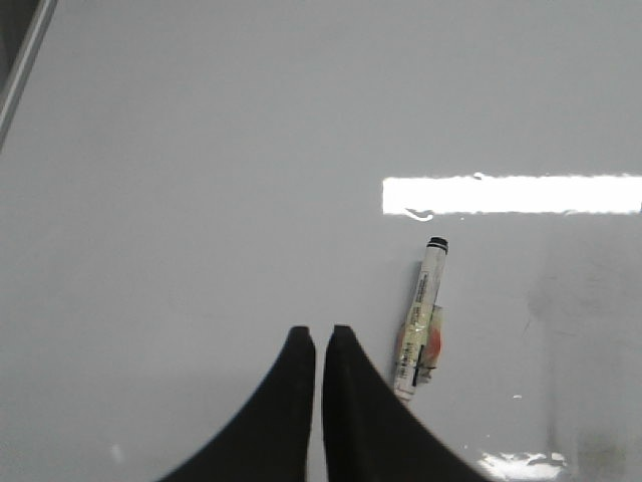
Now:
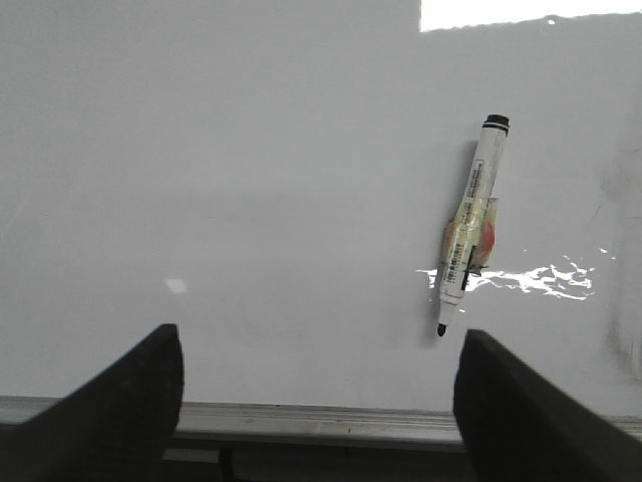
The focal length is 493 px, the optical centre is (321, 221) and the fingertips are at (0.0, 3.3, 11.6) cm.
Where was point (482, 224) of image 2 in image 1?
[429, 326]
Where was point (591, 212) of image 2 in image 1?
[522, 326]
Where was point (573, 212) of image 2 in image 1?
[507, 325]
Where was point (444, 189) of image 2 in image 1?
[397, 299]
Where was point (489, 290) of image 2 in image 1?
[438, 390]
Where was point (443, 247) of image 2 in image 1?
[397, 349]
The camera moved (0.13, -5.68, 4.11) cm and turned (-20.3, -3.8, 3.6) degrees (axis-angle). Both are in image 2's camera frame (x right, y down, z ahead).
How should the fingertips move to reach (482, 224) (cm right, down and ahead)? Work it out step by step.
In image 1: (429, 326)
Lens distortion: small
With the camera's turn undone = (429, 326) rotated by (20.3, 3.8, -3.6) degrees = (464, 141)
Shift in y = 141 - 224 = -83 px
Pixels from centre = 141 - 221 = -80 px
Depth = (focal length * move down - pixels from centre * move ahead) / shift = (493 * (-5.68) - (-80) * 4.11) / (-83) = (-2800.24 - (-328.8)) / (-83) = -2471.44 / (-83) = 29.8 cm
Right of the camera = (x - centre x) * depth / focal length = (482 - 321) * 29.8 / 493 = 9.7 cm
Down from the camera = (y - centre y) * depth / focal length = (224 - 221) * 29.8 / 493 = 0.2 cm
Offset = (right, down, depth) - fingertips = (9.7, 0.2, 29.8) - (0.0, 3.3, 11.6) = (9.7, -3.1, 18.2) cm
Between the fingers? no
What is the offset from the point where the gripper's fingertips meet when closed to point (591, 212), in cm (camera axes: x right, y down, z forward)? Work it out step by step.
In image 1: (522, 326)
Lens distortion: small
With the camera's turn undone = (522, 326) rotated by (20.3, 3.8, -3.6) degrees = (561, 136)
Shift in y = 136 - 212 = -76 px
Pixels from centre = 136 - 221 = -85 px
Depth = (focal length * move down - pixels from centre * move ahead) / shift = (493 * (-5.68) - (-85) * 4.11) / (-76) = (-2800.24 - (-349.35)) / (-76) = -2450.89 / (-76) = 32.2 cm
Right of the camera ~ 17.4 cm
Down from the camera ~ -0.6 cm
Offset = (right, down, depth) - fingertips = (17.4, -0.6, 32.2) - (0.0, 3.3, 11.6) = (17.4, -3.9, 20.6) cm
Between the fingers? no
